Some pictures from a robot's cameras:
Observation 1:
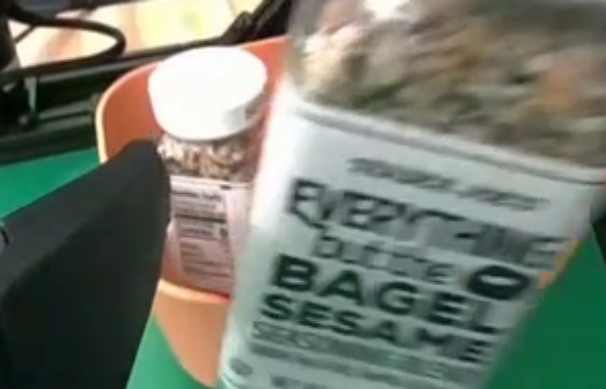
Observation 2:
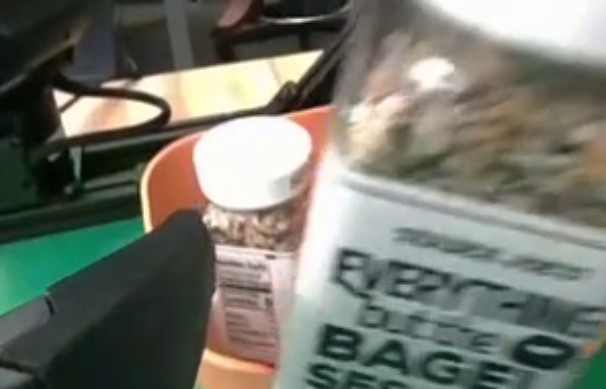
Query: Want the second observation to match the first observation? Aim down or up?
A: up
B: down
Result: B: down
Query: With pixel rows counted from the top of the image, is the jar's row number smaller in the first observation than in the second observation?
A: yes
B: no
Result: A: yes
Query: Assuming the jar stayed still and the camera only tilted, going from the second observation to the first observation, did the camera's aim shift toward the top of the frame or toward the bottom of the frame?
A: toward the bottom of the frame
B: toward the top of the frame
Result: A: toward the bottom of the frame
